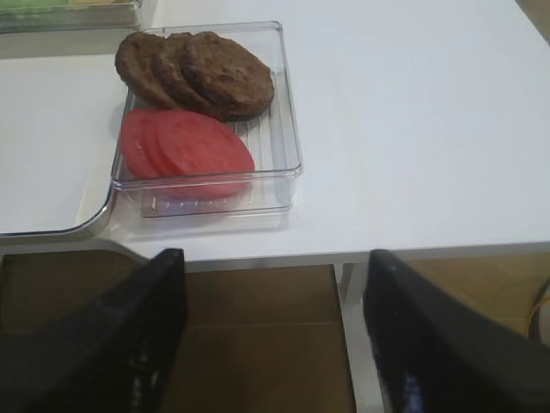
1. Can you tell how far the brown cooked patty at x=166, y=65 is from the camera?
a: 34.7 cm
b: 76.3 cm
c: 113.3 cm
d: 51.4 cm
a
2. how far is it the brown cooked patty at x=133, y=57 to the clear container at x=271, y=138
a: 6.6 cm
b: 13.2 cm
b
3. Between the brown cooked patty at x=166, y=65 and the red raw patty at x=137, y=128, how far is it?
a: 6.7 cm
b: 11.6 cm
a
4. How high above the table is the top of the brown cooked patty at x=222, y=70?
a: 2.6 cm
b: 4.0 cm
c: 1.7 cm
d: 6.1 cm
d
